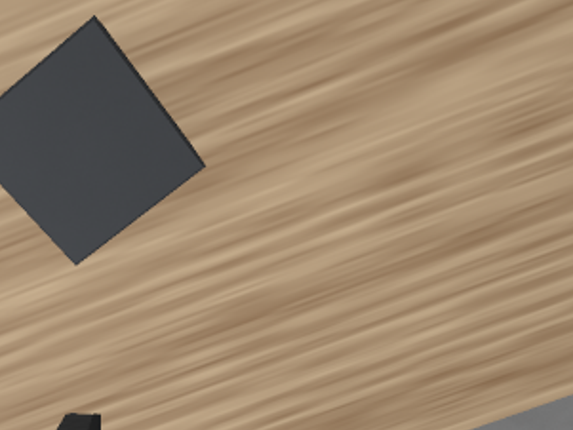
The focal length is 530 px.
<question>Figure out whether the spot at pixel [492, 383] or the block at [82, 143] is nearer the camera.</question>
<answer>block at [82, 143]</answer>
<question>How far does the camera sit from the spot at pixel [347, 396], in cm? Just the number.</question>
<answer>21.2</answer>
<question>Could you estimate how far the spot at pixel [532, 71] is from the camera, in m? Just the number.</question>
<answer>0.192</answer>
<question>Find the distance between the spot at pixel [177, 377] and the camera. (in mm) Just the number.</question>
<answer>189</answer>
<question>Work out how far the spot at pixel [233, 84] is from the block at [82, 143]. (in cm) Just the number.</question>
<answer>6.0</answer>
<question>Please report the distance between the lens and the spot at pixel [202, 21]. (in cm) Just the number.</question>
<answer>15.8</answer>
